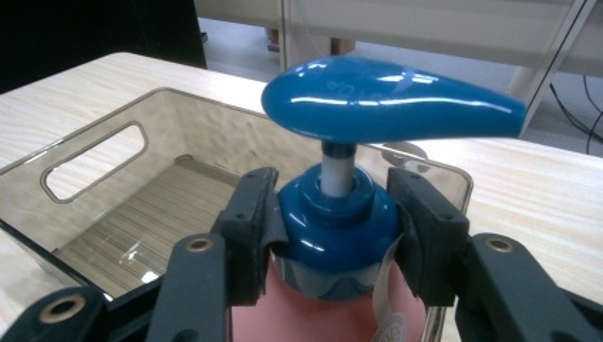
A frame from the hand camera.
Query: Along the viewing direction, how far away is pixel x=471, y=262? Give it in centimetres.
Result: 6.4 centimetres
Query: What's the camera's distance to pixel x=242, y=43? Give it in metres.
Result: 2.573 metres
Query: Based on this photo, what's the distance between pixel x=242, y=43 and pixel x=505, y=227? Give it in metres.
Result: 2.656 metres
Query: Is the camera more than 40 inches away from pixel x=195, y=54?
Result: yes
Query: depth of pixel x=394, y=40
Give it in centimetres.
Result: 146.2 centimetres
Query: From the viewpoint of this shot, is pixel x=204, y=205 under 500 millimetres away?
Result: yes
